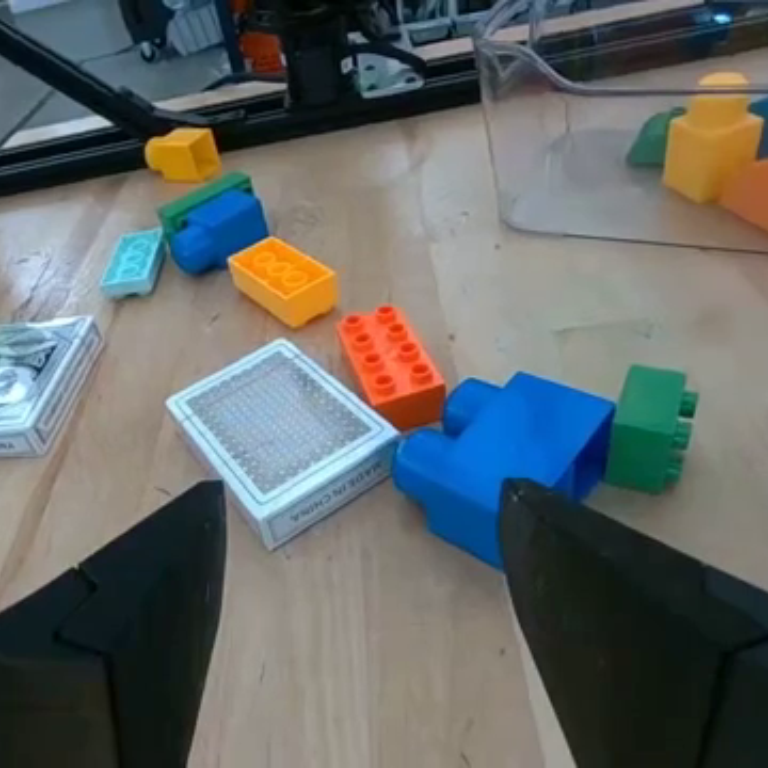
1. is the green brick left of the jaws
No.
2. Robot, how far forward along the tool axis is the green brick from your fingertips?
Around 115 mm.
